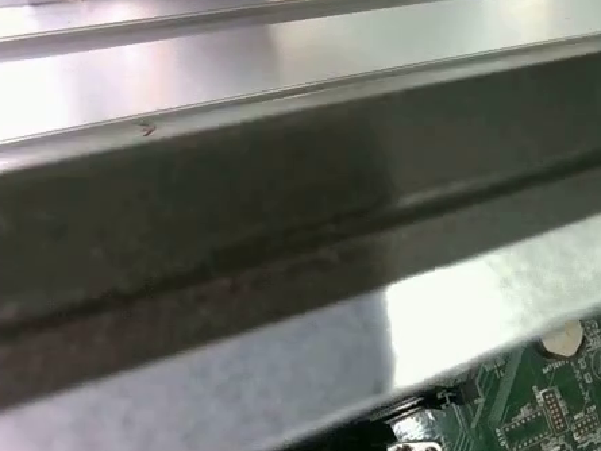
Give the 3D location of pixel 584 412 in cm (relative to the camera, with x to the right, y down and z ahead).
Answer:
(11.0, 7.3, 20.1)

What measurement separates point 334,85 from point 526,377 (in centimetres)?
14.2

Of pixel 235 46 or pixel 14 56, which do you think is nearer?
pixel 14 56

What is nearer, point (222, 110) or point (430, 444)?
point (430, 444)

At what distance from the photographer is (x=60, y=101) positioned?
0.205 metres

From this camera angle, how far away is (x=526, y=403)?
0.195 meters

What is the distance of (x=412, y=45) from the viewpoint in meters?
0.246

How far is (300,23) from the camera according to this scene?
9.34 inches

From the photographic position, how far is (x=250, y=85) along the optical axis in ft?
0.738

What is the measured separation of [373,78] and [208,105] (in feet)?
0.241

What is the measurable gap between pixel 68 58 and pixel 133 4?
0.035m

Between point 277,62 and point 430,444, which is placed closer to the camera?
point 430,444

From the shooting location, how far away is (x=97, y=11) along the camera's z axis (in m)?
0.217

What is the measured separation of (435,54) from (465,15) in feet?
0.097

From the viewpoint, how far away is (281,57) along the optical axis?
231mm

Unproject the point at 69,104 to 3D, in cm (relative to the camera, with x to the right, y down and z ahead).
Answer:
(-8.7, -4.5, 20.6)

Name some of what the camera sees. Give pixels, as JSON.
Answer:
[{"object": "case wall", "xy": [301, 220]}]

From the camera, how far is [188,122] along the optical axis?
214mm
